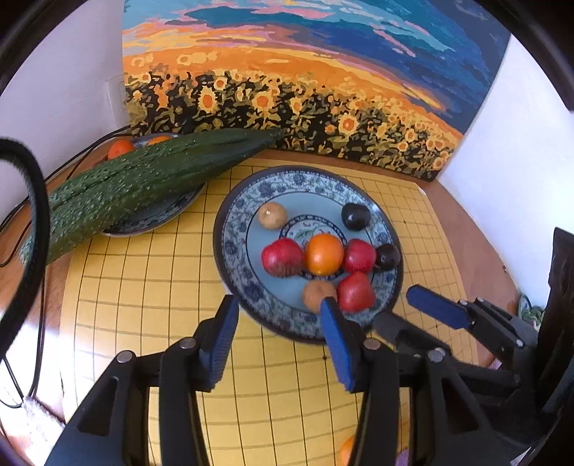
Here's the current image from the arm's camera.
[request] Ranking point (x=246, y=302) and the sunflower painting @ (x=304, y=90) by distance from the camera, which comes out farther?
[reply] When point (x=246, y=302) and the sunflower painting @ (x=304, y=90) are compared by camera distance, the farther is the sunflower painting @ (x=304, y=90).
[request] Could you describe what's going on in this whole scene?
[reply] A black gripper with blue fingertips reaches over a yellow gridded mat on a wooden surface. A blue patterned plate holds small round items in red, orange, brown and black, and a long green cucumber lies to the left. Behind them is a colourful painting of sunflowers under a swirling sky.
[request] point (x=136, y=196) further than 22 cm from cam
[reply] Nope
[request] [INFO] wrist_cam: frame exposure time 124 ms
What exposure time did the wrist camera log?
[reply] 124 ms
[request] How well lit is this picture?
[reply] Bright and evenly lit
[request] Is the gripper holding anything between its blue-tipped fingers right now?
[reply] No, the blue-tipped fingers are open and empty.
